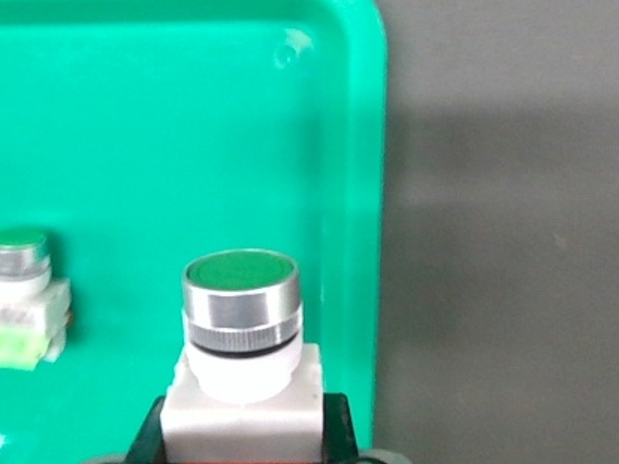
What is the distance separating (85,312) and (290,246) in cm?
11.2

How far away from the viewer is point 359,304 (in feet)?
0.839

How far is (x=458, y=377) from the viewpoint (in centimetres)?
30.2

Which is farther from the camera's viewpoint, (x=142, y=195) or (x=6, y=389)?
(x=6, y=389)

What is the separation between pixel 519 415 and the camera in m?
0.309

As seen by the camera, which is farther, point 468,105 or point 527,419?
point 527,419

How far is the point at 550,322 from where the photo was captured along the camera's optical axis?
290 mm

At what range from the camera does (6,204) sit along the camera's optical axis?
0.274m

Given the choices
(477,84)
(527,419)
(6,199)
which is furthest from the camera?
(527,419)

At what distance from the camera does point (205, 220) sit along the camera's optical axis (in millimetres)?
274

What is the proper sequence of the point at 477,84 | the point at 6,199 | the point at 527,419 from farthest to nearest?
the point at 527,419, the point at 6,199, the point at 477,84

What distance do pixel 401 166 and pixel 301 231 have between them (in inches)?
2.16

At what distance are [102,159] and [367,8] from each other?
0.449ft

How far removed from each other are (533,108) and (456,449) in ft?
0.604

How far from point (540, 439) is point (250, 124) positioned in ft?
0.741

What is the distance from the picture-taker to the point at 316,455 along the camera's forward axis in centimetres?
12.7

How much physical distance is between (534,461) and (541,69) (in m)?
0.208

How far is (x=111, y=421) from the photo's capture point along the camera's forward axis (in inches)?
12.45

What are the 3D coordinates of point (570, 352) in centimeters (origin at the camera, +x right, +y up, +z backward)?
(13.1, -6.1, -29.5)

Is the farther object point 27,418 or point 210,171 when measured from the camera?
point 27,418

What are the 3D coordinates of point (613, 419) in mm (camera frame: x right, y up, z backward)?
(160, -99, -308)

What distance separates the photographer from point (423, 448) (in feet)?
1.042

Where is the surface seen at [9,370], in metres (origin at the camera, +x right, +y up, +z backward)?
(-0.162, -0.075, -0.306)
